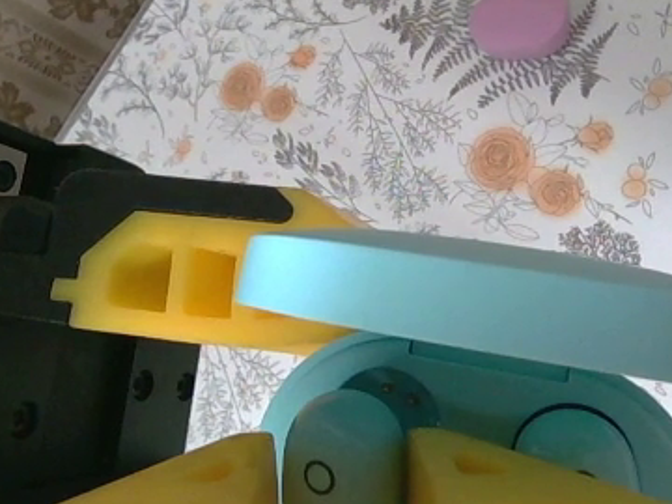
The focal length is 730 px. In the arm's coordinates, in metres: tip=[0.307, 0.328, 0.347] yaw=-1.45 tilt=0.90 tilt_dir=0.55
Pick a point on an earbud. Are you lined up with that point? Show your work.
Earbud: at (348, 443)
Where the gripper would land if lowered straight down: (343, 463)
Error right in the picture ~ 0.004 m
Error up in the picture ~ 0.002 m
Picture right, in the arm's axes = (cos(yaw), sin(yaw)) = (cos(-1.45), sin(-1.45)) = (0.121, -0.993)
Picture up, in the arm's axes = (-sin(yaw), cos(yaw)) = (0.993, 0.121)
Move = error right * picture right + error up * picture up = 0.004 * (0.121, -0.993) + 0.002 * (0.993, 0.121) = (0.002, -0.004) m
Goal = tip + move = (0.307, 0.328) + (0.002, -0.004) = (0.309, 0.324) m
Distance to move = sqrt(0.002**2 + (-0.004)**2) = 0.004 m
Lined up (within 0.02 m)? 0.004 < 0.02, so yes
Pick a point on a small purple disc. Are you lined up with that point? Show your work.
Small purple disc: at (518, 23)
Where the gripper would land if lowered straight down: (343, 463)
Error right in the picture ~ -0.029 m, after correcting for the viewing angle (in raw pixels, the point is right of the landing spot)
Error up in the picture ~ 0.245 m
Picture right, in the arm's axes = (cos(yaw), sin(yaw)) = (cos(-1.45), sin(-1.45)) = (0.121, -0.993)
Picture up, in the arm's axes = (-sin(yaw), cos(yaw)) = (0.993, 0.121)
Move = error right * picture right + error up * picture up = -0.029 * (0.121, -0.993) + 0.245 * (0.993, 0.121) = (0.240, 0.058) m
Goal = tip + move = (0.307, 0.328) + (0.240, 0.058) = (0.547, 0.386) m
Distance to move = sqrt(0.240**2 + 0.058**2) = 0.247 m
Lined up (within 0.02 m)? 0.247 >= 0.02, so no
